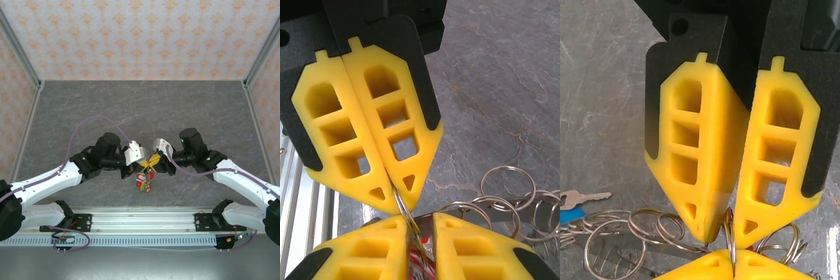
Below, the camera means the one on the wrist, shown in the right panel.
Could you estimate how far the blue plastic tag at <570, 215> is from the fingertips of the gripper? In m, please. Format: JSON

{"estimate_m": 0.237}

Give the depth of the pale-metal key at <578, 198> relative to the camera. In m, please. Format: JSON

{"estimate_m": 0.277}

Relative to my gripper, is the pale-metal key at <578, 198> on the left or the right? Format: JSON

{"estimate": "left"}

